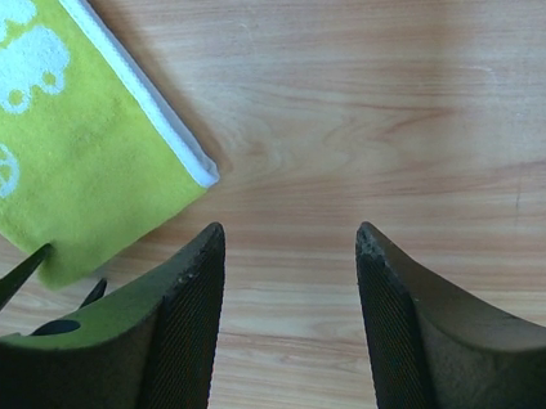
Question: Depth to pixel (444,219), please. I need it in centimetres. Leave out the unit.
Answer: 21.1

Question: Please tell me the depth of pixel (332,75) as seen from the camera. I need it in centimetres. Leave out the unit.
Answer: 19.9

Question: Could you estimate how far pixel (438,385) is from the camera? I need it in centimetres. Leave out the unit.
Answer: 6.7

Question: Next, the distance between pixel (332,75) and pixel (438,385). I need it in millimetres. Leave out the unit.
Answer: 152

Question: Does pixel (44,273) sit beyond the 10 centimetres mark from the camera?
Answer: yes

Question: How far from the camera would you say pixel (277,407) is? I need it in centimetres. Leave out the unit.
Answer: 28.5

